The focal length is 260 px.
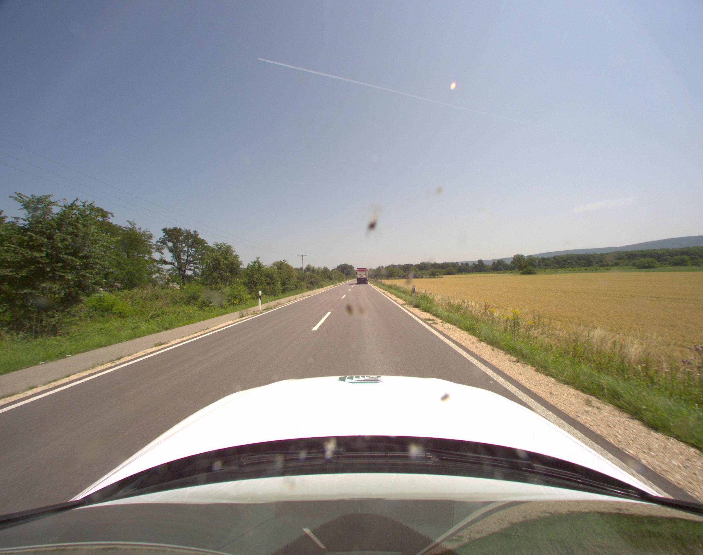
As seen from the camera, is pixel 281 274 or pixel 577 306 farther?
pixel 281 274

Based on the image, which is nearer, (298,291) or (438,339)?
(438,339)

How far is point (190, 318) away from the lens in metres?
13.4

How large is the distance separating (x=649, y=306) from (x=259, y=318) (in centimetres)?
2087

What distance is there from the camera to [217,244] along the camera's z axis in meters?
26.7

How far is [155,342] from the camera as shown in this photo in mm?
8502

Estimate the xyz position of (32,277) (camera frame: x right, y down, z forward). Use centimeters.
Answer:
(-1389, 8, 1128)

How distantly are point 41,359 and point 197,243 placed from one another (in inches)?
2001

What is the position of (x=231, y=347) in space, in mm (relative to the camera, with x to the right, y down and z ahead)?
(-2981, 1681, 6282)

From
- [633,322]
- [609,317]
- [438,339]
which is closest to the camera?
[438,339]

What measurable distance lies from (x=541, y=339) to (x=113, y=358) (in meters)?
11.2

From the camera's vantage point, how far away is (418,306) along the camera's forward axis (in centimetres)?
1374

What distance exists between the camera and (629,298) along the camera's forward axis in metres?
18.4

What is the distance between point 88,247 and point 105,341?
22.6ft

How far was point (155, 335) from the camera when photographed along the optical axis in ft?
33.0

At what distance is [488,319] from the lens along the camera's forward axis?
8.81 metres

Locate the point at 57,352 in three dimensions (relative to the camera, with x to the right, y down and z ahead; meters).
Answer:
(-8.22, 2.07, 7.23)

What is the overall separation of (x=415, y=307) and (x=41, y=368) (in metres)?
13.0

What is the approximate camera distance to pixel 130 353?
7.12 meters

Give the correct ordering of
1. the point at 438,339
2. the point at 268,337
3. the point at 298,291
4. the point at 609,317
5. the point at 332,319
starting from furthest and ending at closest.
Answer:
the point at 298,291
the point at 609,317
the point at 332,319
the point at 268,337
the point at 438,339

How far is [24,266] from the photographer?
1118cm

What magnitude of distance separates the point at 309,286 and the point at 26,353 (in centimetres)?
3732

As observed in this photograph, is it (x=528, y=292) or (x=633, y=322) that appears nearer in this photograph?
(x=633, y=322)
